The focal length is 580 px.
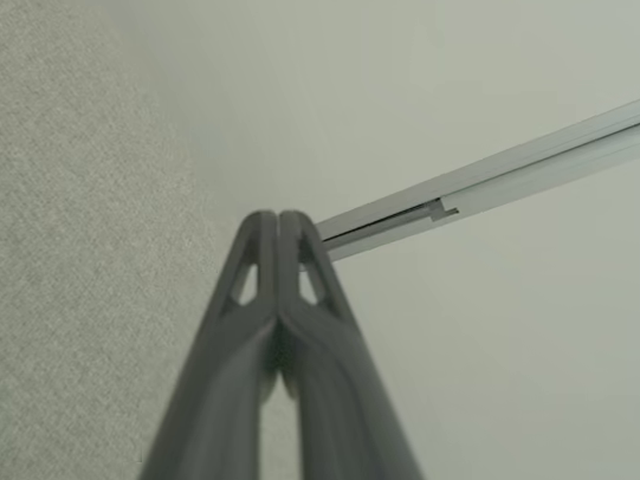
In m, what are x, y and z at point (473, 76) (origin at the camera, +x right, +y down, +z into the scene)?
(0.177, -0.189, 0.663)

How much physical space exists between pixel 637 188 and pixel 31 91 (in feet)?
2.261

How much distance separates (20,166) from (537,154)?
613 mm

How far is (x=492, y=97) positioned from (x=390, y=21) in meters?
0.148

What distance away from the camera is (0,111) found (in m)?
0.238

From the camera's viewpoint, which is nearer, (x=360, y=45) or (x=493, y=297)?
(x=360, y=45)

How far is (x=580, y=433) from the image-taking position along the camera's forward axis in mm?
916

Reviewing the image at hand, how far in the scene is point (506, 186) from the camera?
2.410ft

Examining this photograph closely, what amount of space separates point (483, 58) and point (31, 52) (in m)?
0.513

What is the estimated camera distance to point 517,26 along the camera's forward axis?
631 millimetres

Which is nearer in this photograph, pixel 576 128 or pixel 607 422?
pixel 576 128

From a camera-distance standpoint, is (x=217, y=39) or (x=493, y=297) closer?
(x=217, y=39)

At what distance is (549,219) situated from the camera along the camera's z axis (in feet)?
2.456

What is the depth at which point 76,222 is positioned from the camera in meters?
0.259

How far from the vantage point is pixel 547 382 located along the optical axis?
882 millimetres

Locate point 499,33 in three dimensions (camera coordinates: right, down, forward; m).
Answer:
(0.199, -0.229, 0.635)

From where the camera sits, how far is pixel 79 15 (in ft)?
1.092

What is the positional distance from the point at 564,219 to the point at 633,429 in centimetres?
36.1

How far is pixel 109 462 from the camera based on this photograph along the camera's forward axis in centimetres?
23.0

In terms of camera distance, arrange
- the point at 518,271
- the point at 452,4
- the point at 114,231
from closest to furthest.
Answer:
1. the point at 114,231
2. the point at 452,4
3. the point at 518,271

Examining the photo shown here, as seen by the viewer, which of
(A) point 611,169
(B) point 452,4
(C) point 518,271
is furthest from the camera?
(C) point 518,271

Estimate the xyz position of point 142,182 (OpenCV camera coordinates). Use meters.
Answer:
(-0.100, -0.033, 0.324)

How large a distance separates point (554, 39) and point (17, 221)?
0.597m
